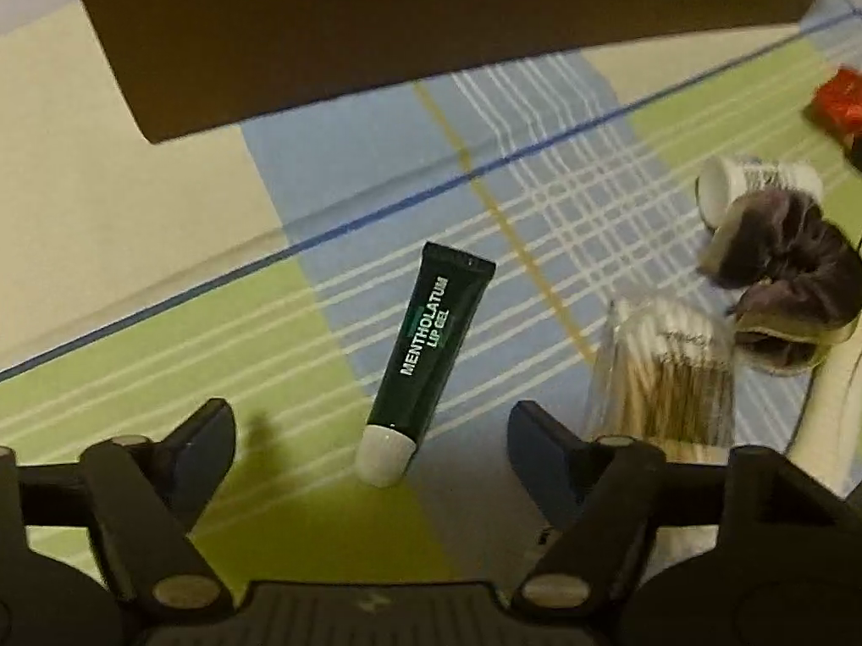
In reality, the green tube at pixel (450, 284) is 1.9 centimeters wide.
